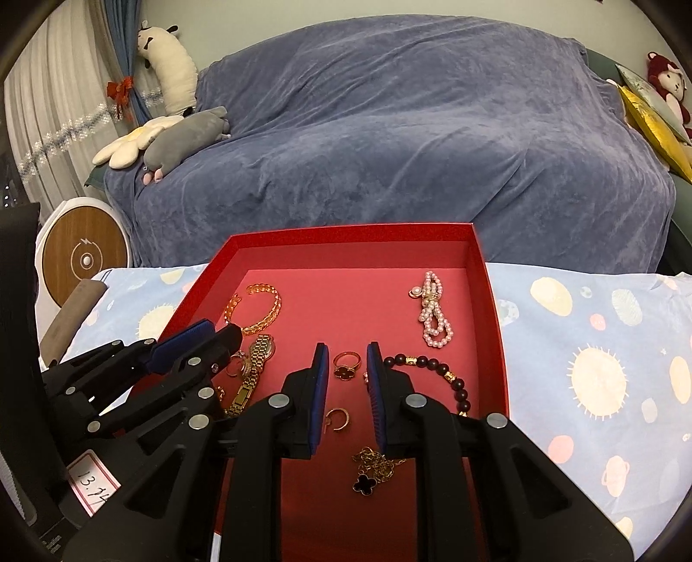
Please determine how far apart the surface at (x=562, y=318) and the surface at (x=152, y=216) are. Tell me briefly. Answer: approx 1.188m
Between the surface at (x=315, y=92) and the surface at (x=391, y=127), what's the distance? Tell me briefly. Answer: About 0.455m, straight-line.
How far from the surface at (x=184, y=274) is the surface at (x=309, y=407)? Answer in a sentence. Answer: The distance is about 0.313m.
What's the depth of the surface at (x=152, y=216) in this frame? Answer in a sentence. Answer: It's roughly 0.823m from the lens.
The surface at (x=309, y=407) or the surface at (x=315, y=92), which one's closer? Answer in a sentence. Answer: Pretty sure it's the surface at (x=309, y=407).
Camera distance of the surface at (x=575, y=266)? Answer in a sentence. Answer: I'd say 0.530m.
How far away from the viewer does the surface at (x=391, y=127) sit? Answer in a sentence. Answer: I'd estimate 0.617m.
